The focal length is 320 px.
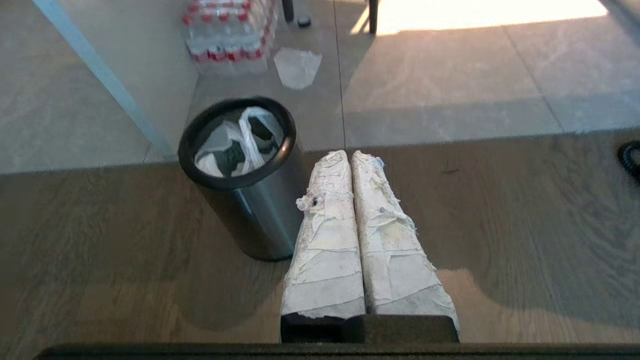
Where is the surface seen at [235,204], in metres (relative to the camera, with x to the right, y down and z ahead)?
(-0.148, 0.042, 0.555)

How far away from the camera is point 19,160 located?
3.418ft

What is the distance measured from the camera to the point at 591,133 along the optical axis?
0.909 metres

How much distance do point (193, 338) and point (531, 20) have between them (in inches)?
59.62

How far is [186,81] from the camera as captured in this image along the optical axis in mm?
1078

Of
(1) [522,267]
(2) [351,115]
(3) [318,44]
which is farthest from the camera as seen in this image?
(3) [318,44]

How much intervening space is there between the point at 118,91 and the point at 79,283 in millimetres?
484

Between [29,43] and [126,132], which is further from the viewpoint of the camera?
[29,43]

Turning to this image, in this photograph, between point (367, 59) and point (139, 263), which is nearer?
point (139, 263)

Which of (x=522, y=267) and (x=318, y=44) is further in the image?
(x=318, y=44)

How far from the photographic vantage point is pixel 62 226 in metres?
0.887

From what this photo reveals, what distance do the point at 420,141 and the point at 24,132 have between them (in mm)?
1330

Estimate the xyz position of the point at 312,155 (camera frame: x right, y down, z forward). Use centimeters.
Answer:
(-2.7, -7.2, 93.9)

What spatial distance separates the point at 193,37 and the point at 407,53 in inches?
29.15

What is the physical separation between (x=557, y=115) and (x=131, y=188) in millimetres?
1270

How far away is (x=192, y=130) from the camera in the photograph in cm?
59.4

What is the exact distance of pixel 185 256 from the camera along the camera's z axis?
0.807 m

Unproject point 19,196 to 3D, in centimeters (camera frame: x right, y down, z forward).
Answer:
(-90.1, 5.0, 95.8)

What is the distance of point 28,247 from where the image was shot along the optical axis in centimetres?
86.0

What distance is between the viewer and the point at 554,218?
781mm

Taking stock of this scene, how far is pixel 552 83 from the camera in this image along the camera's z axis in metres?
1.024

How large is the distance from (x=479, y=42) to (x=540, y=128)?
426mm

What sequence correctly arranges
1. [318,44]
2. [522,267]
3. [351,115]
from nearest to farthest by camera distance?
[522,267]
[351,115]
[318,44]
